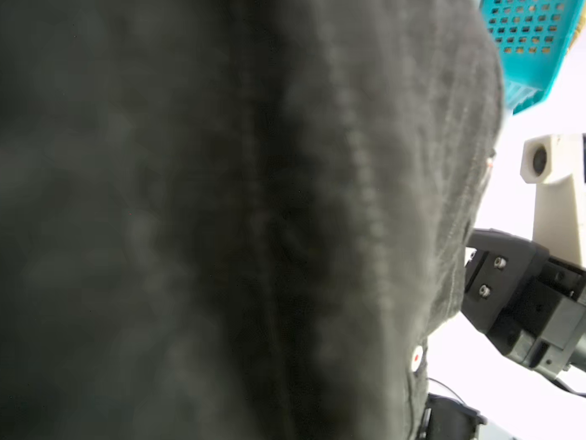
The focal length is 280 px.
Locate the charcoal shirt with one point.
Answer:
(194, 227)

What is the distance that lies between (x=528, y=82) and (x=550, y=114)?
1.098 feet

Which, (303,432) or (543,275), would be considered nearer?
(303,432)

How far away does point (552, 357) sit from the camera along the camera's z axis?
0.148 metres

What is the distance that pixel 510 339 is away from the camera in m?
0.162

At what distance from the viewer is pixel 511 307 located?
0.173 meters

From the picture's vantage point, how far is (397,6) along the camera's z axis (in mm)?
46

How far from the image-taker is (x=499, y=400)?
62.8 cm

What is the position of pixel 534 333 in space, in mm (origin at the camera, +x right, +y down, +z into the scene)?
(147, 64, 154)

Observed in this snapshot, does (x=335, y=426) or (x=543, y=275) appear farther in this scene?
(x=543, y=275)

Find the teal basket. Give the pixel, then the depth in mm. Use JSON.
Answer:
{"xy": [542, 32], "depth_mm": 296}

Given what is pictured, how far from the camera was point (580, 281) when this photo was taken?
144 millimetres

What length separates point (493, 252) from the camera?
0.180m

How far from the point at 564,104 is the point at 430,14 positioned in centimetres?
74.7

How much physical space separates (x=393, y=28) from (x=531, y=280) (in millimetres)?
197

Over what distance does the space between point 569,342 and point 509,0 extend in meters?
0.383

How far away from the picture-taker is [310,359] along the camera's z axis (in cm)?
5.3

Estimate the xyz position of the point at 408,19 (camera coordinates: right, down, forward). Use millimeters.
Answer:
(20, -33, 47)
